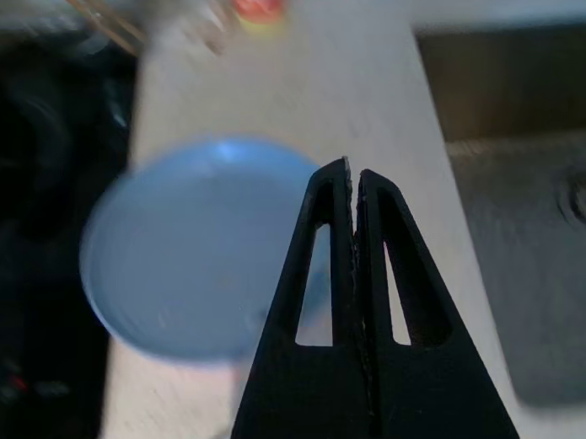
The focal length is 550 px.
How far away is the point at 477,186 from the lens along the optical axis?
0.72 metres

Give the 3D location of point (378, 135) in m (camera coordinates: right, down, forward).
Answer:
(0.078, -0.078, 0.500)

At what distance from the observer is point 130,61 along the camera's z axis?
0.55m

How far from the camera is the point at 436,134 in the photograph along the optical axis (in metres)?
0.50

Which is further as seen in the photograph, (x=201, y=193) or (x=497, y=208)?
(x=497, y=208)

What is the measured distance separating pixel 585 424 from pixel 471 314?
0.10m

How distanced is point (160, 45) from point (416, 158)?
28.9 cm

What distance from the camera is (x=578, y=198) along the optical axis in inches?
27.56

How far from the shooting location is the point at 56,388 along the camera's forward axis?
0.40 meters

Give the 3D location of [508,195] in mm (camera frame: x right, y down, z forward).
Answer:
(278, -31, 708)

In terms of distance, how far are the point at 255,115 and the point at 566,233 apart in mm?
421

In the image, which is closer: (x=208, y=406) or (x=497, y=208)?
(x=208, y=406)

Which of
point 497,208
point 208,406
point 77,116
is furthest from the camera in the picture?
point 497,208

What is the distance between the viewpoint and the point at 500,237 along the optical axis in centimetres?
67.9

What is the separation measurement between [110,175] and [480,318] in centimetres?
33.3

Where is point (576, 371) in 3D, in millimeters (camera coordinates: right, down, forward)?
(305, 163, 591)

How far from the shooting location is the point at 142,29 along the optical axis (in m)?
0.56

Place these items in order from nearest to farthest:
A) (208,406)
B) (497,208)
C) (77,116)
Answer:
1. (208,406)
2. (77,116)
3. (497,208)

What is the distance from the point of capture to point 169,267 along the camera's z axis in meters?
0.43

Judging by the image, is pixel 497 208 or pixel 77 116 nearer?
pixel 77 116

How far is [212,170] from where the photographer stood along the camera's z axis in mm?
477

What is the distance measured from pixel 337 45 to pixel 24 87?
12.66 inches

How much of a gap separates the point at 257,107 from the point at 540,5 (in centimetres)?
33.1
